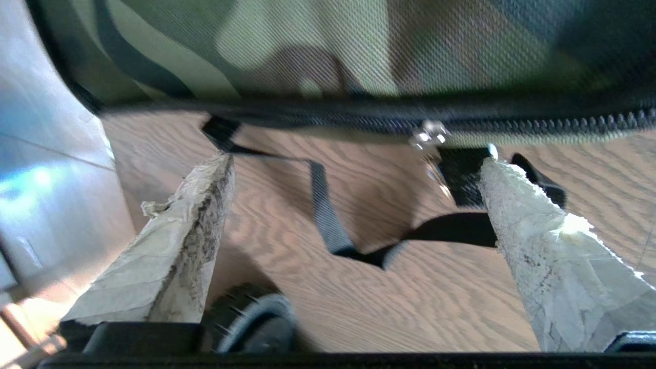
The depth of the spot at (x=59, y=284) is 1273 millimeters.
In camera coordinates, the spot at (x=118, y=204) has a depth of 674 millimeters.
Looking at the spot at (x=623, y=185) and the spot at (x=330, y=234), the one further back is the spot at (x=330, y=234).
Measured from the camera, the spot at (x=5, y=98) is 857 millimeters away.
